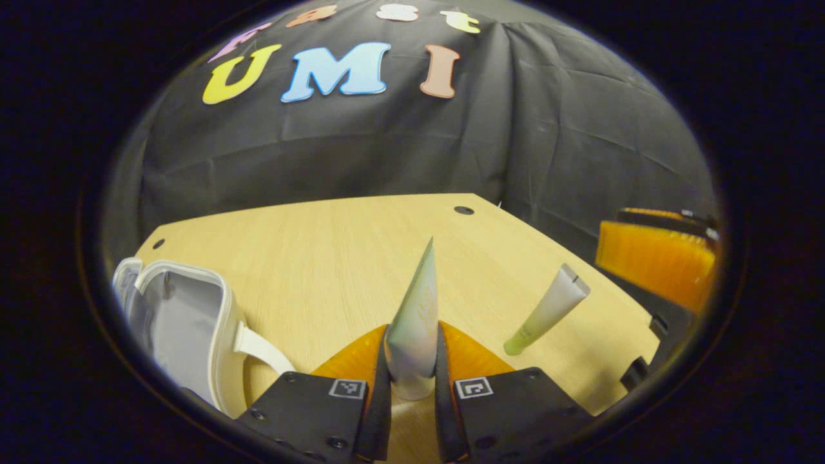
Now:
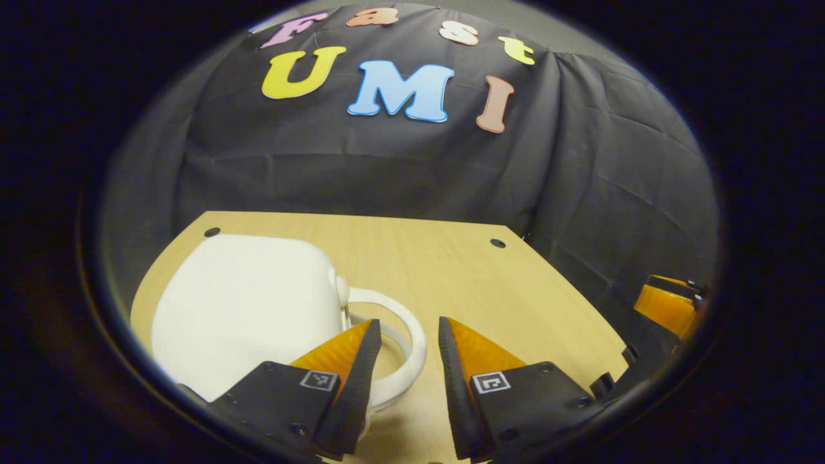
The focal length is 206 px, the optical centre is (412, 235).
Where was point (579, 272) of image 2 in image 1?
[570, 236]
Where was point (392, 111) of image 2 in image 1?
[326, 91]
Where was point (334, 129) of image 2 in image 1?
[269, 119]
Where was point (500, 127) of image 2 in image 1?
[449, 92]
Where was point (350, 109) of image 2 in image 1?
[284, 98]
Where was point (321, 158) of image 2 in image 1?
[259, 151]
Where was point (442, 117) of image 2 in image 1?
[380, 88]
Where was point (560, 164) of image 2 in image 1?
[523, 122]
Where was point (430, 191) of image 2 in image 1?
[380, 167]
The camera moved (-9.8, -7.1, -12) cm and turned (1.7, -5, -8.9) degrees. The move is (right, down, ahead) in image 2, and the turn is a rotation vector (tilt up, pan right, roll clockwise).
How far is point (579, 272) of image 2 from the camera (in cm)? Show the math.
Match in image 1: (570, 236)
Lens distortion: too large to triangulate
Depth ≈ 73.8 cm
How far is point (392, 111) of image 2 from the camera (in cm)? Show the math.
Match in image 1: (326, 91)
Lens distortion: too large to triangulate
Depth ≈ 70.8 cm
